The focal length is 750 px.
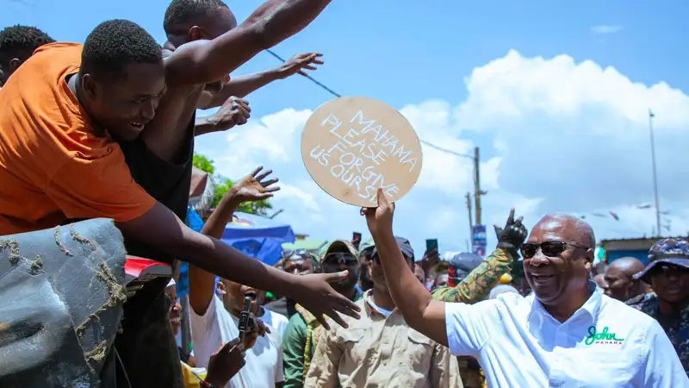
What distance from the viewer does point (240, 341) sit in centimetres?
374

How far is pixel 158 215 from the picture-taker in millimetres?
2346

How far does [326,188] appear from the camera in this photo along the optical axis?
3.40 m

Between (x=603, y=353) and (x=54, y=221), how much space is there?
2413 millimetres

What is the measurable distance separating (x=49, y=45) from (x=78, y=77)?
40 centimetres

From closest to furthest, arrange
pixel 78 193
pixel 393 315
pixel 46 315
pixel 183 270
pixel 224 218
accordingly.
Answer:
1. pixel 46 315
2. pixel 78 193
3. pixel 224 218
4. pixel 393 315
5. pixel 183 270

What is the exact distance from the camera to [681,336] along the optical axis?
5309mm

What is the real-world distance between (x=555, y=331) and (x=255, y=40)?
6.80ft

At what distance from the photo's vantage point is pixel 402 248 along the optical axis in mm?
5605

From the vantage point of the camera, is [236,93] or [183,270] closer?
[236,93]

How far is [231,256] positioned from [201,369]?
2352 millimetres

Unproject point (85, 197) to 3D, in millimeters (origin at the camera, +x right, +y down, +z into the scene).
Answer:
(-759, 9, 2195)

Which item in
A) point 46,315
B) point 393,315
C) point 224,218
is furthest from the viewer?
point 393,315

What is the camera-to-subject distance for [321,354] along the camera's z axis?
5031 millimetres

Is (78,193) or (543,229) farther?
(543,229)

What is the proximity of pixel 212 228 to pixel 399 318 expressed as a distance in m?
2.01

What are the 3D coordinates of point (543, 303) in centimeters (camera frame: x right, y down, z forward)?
(98, 54, 368)

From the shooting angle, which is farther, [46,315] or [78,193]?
[78,193]

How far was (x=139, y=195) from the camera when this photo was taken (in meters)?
2.30

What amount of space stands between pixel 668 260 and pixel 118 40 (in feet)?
16.1

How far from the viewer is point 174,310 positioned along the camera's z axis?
18.2 feet

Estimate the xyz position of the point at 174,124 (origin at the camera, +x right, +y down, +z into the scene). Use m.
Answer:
(-0.60, -0.24, 2.62)

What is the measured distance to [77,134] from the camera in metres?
2.18
